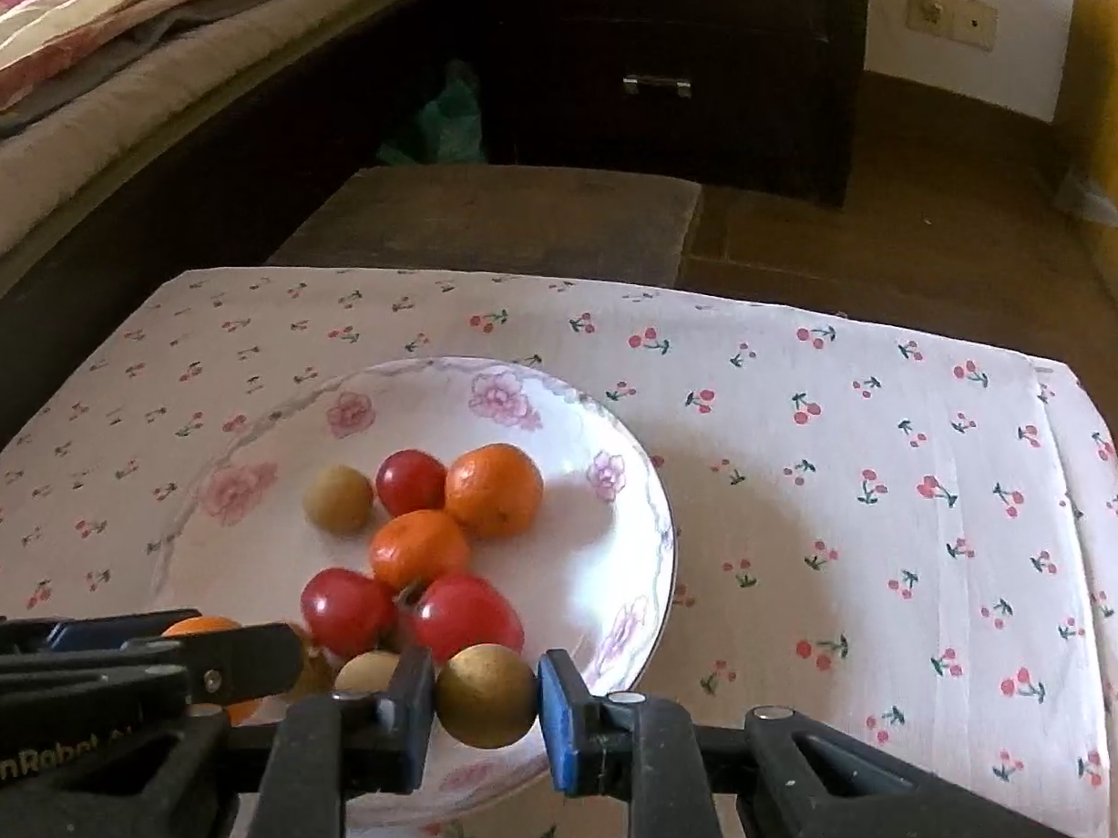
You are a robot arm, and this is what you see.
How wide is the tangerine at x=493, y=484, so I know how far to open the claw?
3 centimetres.

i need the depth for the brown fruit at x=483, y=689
13 centimetres.

